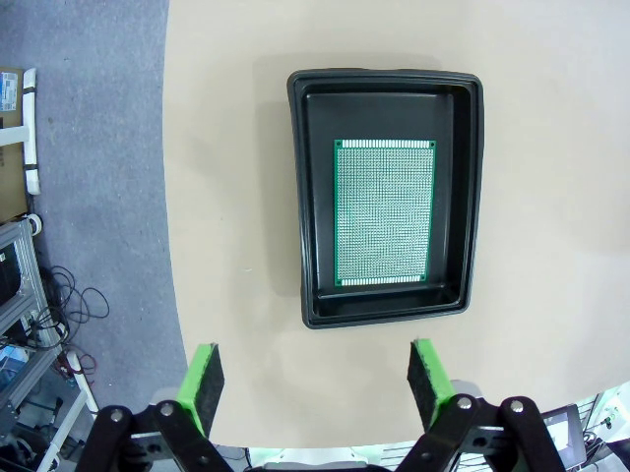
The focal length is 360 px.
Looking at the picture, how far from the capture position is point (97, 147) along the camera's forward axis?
1.043m

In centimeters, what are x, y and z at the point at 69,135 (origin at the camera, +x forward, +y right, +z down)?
(101.4, -87.8, -37.6)

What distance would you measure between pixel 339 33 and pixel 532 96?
0.566ft

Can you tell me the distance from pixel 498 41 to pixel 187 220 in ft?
0.963

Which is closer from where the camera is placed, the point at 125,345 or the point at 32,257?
the point at 32,257

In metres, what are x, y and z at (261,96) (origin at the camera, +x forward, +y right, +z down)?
(0.240, -0.039, -0.104)

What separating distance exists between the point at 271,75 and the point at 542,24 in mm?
245

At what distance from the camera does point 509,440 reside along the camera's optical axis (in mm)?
84

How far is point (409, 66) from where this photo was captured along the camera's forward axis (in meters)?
0.238

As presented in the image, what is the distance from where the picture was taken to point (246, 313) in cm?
29.9

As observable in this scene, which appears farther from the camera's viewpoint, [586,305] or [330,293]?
[586,305]

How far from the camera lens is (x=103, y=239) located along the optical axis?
3.805 feet

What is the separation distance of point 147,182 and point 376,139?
3.465ft

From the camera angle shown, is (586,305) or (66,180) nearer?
(586,305)

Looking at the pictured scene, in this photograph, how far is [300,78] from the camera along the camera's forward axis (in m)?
0.209

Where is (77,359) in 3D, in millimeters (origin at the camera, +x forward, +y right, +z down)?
(1334, -1115, 559)

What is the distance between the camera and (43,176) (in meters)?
1.053

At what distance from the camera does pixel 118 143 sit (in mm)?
1045

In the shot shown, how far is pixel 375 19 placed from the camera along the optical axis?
0.224 meters

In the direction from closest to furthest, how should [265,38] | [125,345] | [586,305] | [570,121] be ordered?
[265,38]
[570,121]
[586,305]
[125,345]

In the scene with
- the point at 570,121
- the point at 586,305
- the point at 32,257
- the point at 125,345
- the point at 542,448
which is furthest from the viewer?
the point at 125,345

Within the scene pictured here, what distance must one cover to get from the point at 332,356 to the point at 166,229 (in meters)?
1.010

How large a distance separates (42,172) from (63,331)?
0.688 metres
